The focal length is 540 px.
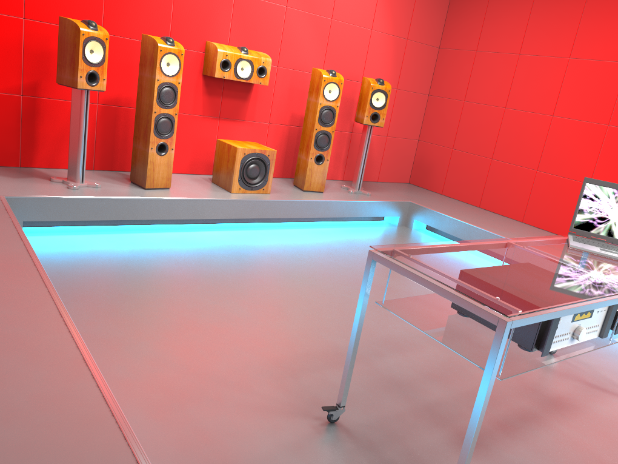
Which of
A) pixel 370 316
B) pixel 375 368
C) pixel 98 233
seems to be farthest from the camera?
pixel 98 233

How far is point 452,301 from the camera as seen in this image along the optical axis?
154 centimetres

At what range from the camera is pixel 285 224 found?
4530mm

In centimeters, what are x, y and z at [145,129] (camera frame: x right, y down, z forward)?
(-114, -71, 375)

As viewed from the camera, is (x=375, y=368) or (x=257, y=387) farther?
(x=375, y=368)

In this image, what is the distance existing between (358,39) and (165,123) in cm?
231

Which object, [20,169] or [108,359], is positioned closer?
[108,359]

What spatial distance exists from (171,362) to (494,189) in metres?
4.04

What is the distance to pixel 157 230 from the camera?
149 inches

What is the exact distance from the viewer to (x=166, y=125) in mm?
3759

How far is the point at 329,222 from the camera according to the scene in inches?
191

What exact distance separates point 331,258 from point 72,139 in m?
1.92

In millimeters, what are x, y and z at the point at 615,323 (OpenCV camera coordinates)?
(1097, 327, 1919)

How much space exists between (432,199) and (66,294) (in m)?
3.77

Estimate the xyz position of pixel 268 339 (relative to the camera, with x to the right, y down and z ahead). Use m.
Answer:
(-0.19, 0.50, 2.52)

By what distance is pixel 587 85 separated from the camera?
4.56 metres

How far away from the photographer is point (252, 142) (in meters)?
4.51

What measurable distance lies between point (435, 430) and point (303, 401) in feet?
1.69

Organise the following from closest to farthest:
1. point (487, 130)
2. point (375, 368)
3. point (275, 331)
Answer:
point (375, 368), point (275, 331), point (487, 130)

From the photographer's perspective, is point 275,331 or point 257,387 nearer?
point 257,387

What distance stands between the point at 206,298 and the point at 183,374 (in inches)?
29.4

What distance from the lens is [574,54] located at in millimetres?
4639

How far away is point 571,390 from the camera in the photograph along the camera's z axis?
2.55 meters
